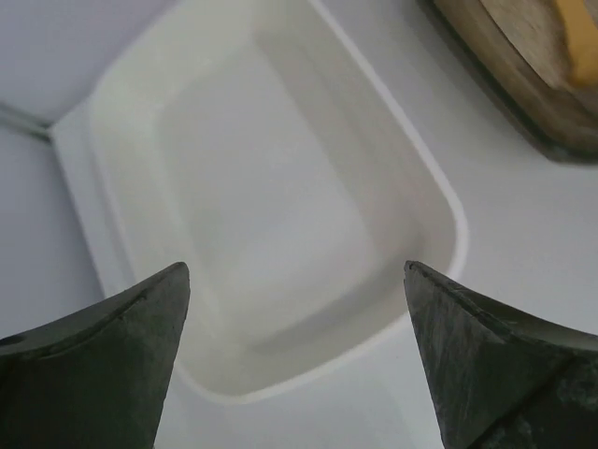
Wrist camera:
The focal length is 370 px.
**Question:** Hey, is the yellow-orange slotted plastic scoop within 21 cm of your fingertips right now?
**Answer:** no

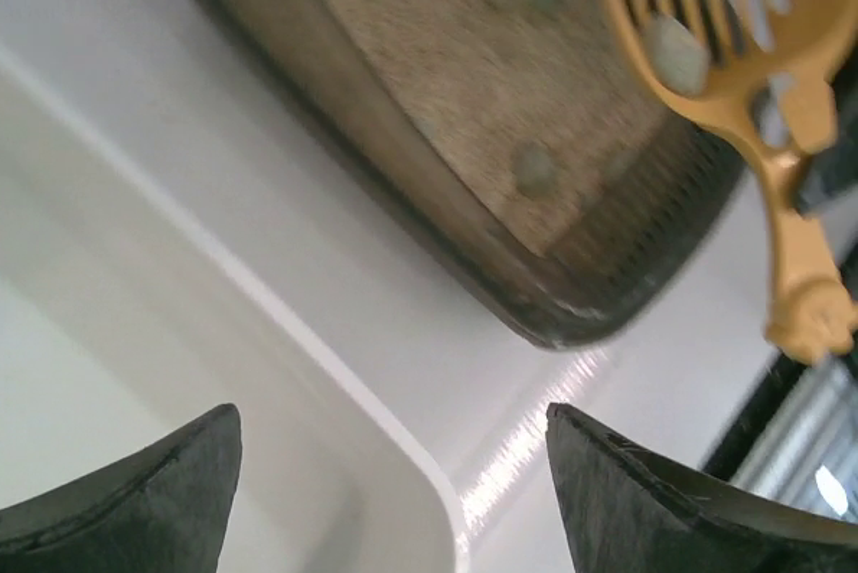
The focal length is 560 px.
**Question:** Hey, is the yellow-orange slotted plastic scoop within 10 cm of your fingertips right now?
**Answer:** no

